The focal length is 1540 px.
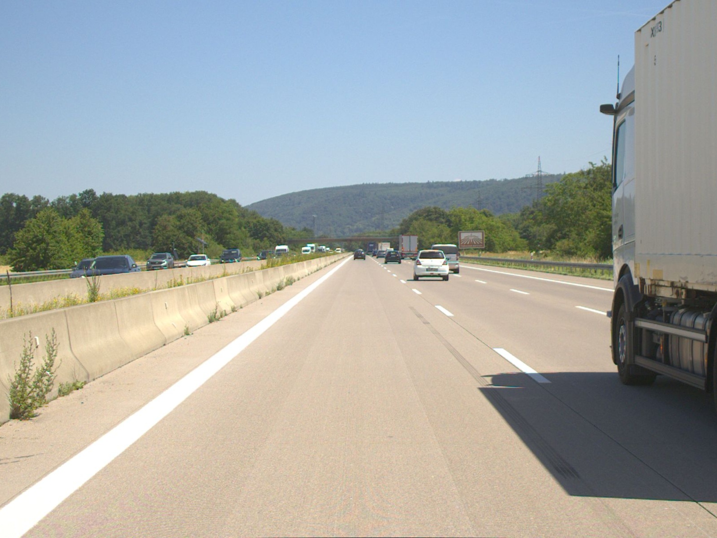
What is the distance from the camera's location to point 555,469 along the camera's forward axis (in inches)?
418

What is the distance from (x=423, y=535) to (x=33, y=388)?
670 cm

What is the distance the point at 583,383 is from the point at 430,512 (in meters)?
8.72

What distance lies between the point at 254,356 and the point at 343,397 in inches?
233

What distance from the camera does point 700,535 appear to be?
8215 millimetres

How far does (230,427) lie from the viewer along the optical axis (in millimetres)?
12963

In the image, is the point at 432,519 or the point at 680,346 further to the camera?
the point at 680,346

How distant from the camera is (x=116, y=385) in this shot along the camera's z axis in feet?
55.7

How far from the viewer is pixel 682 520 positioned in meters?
8.62

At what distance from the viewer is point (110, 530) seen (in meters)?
8.38

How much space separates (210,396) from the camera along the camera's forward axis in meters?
15.7

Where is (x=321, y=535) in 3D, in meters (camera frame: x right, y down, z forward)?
(-0.19, 1.41, 8.17)

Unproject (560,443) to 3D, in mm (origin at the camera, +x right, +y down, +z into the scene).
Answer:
(1581, 1355, 12020)

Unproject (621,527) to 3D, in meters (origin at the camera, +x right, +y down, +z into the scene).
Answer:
(1.45, 1.42, 8.47)

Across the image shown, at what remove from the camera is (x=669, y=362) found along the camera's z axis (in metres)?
15.1

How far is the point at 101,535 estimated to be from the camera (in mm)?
8120

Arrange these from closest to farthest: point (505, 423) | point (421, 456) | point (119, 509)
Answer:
point (119, 509) < point (421, 456) < point (505, 423)

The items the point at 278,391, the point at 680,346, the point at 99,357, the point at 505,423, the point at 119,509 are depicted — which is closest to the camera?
the point at 119,509

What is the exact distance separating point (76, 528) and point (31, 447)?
11.5ft

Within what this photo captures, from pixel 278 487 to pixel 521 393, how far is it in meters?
6.71

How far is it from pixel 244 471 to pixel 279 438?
182 centimetres

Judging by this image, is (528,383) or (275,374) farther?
(275,374)
